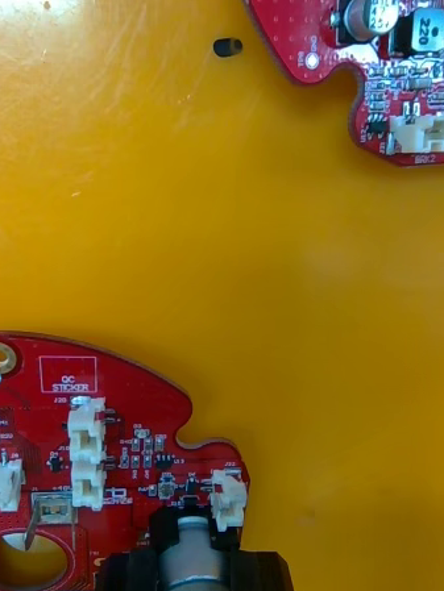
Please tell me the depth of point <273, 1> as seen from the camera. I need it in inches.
3.0 inches
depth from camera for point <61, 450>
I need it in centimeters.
9.7 centimeters
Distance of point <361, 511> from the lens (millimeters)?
122 millimeters
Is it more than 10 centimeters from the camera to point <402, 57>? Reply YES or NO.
NO
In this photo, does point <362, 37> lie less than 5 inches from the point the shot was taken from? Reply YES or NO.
YES
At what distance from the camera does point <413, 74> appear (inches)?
3.4 inches
